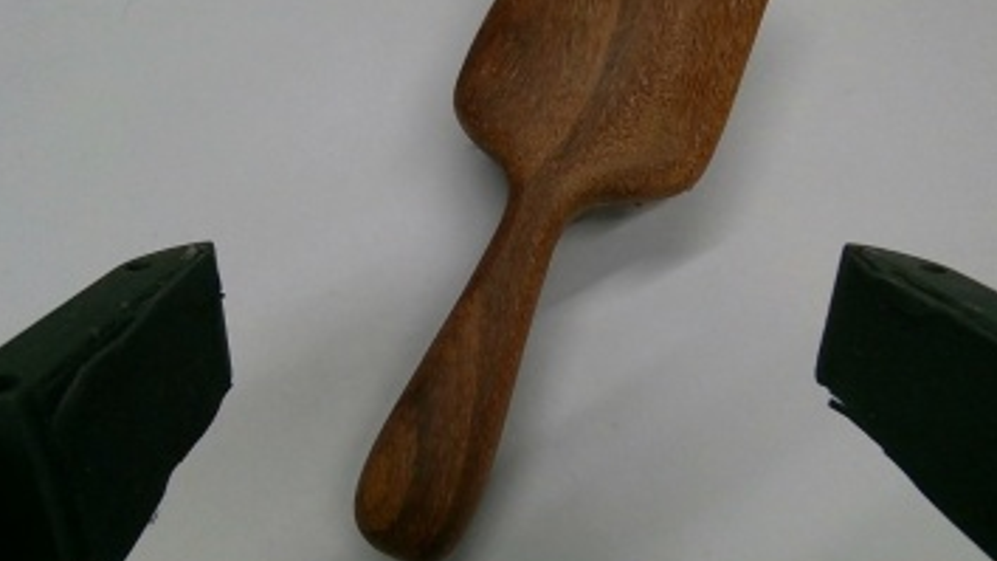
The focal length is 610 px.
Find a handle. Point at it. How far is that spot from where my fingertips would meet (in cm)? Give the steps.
Where the fingertips would meet: at (539, 276), depth ≈ 11.2 cm
Handle: at (423, 477), depth ≈ 14.9 cm
Forward = object depth − fingertip depth = 14.9 − 11.2 = 3.7 cm
Right of the fingertips ≈ -2.5 cm
Down from the fingertips ≈ 5.0 cm
Total distance = √(forward² + right² + down²) = √(3.7² + (-2.5)² + 5.0²) = 6.7 cm
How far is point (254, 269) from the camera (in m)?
0.201
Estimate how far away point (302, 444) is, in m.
0.175
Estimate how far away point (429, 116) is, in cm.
22.8
